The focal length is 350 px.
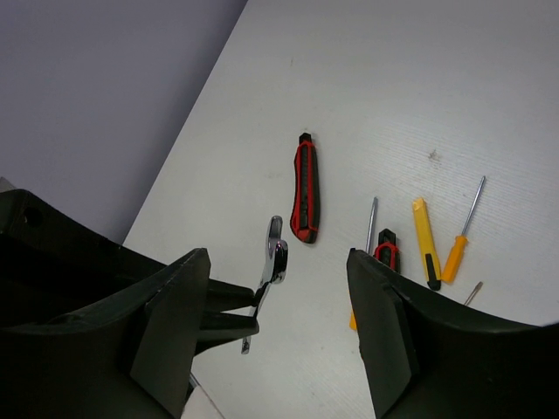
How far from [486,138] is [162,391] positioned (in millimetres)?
399

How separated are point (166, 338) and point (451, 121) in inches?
15.88

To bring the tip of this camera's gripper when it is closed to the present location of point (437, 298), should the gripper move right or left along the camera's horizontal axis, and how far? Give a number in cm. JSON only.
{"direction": "right", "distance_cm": 4.1}

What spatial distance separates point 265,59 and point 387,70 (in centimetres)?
23.5

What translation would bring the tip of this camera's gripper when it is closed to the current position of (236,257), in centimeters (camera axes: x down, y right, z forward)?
(5.5, -6.2, 38.4)

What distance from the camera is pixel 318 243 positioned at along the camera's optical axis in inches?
17.97

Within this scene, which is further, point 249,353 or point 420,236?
point 249,353

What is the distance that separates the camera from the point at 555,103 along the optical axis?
341 millimetres

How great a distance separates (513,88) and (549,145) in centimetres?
7.5

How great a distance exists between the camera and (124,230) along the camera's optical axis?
30.01 inches

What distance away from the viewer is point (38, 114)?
0.564 meters

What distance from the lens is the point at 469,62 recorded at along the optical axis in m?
0.400

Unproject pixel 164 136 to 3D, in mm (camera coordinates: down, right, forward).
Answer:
(-153, -238, 733)

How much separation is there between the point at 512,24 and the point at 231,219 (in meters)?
0.442

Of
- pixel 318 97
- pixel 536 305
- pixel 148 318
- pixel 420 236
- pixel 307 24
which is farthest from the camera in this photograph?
pixel 307 24

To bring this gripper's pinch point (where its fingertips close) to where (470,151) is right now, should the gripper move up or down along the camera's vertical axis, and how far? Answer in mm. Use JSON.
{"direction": "up", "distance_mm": 83}

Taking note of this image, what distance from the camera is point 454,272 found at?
1.155ft

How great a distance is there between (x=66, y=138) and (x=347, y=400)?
2.000 feet

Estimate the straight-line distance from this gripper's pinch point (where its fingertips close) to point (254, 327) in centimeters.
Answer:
5.1

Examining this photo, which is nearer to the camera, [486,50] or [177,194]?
[486,50]

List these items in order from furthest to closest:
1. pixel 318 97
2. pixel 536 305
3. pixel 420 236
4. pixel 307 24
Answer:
pixel 307 24 > pixel 318 97 > pixel 420 236 > pixel 536 305

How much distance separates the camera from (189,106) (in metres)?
0.739

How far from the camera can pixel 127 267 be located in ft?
0.510

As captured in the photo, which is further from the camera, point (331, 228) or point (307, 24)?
point (307, 24)

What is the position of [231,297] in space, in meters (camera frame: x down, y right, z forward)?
(0.048, -0.024, 0.184)

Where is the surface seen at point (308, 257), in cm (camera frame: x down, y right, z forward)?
(6.5, 4.3, 46.0)

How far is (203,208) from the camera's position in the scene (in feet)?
1.977
